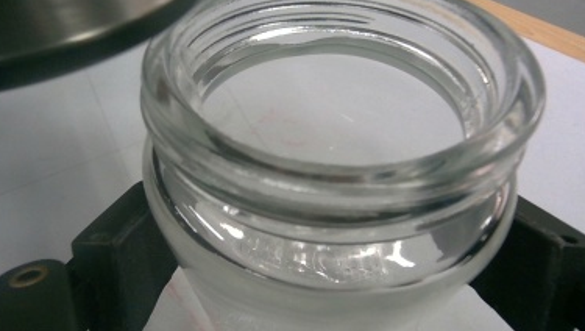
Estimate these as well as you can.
| Euclidean the surface at x=111, y=117–the surface at x=549, y=111 | 35.0 centimeters |
| Euclidean the surface at x=38, y=166–the surface at x=72, y=219 | 6.1 centimeters |
| Euclidean the surface at x=24, y=111–the surface at x=549, y=35 | 53.1 centimeters |
| nearest to cam (the surface at x=72, y=219|the surface at x=24, y=111) | the surface at x=72, y=219 |
